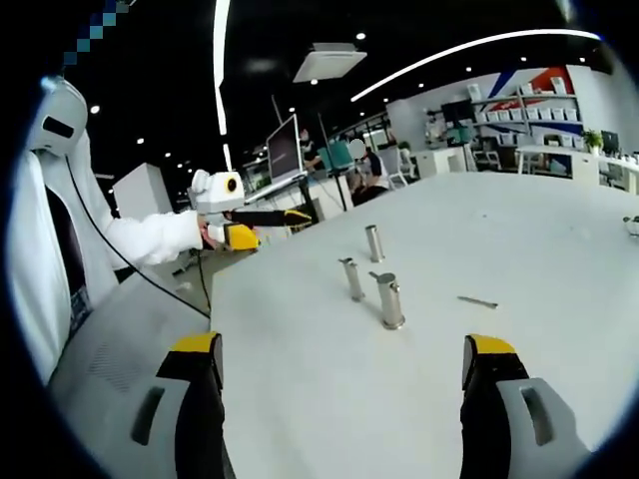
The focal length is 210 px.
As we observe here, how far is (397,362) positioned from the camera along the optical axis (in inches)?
6.88

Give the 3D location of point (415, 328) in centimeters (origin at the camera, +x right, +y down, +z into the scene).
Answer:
(9.1, 9.3, 20.6)

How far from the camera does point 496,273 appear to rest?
8.92 inches

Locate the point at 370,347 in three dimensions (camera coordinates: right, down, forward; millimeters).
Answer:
(40, 111, 204)

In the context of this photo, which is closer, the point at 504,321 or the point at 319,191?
the point at 504,321

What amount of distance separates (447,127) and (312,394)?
4.779 metres

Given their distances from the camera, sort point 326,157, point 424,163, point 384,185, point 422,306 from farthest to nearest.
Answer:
point 424,163 > point 384,185 > point 326,157 > point 422,306

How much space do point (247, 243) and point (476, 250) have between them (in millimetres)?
343

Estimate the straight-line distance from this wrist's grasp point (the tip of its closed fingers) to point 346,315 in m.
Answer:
0.143

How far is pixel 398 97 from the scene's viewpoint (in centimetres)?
451.3

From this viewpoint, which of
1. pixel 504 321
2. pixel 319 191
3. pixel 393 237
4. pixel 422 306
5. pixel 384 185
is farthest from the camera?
pixel 384 185

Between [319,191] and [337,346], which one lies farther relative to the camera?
[319,191]

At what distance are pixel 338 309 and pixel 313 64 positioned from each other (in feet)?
11.779

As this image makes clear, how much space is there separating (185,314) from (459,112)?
4410 mm

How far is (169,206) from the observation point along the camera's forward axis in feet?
13.788

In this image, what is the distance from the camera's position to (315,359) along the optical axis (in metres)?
0.208

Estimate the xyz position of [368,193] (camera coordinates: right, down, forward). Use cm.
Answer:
(44.9, -63.7, 257.1)

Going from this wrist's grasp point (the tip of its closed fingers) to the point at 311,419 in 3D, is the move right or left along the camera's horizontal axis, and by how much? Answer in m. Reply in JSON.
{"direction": "left", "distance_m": 0.024}

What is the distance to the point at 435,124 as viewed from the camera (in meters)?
3.775

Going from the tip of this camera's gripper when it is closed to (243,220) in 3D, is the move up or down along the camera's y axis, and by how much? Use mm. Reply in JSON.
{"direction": "up", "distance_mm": 102}

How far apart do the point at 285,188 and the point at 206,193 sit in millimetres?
525

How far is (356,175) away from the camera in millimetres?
2606

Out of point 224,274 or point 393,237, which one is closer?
point 393,237

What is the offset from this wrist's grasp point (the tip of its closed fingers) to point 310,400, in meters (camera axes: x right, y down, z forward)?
(-0.026, 0.086, 0.033)

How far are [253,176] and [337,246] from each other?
489.9 centimetres

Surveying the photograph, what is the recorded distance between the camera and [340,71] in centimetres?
281.5

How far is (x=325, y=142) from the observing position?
1914 millimetres
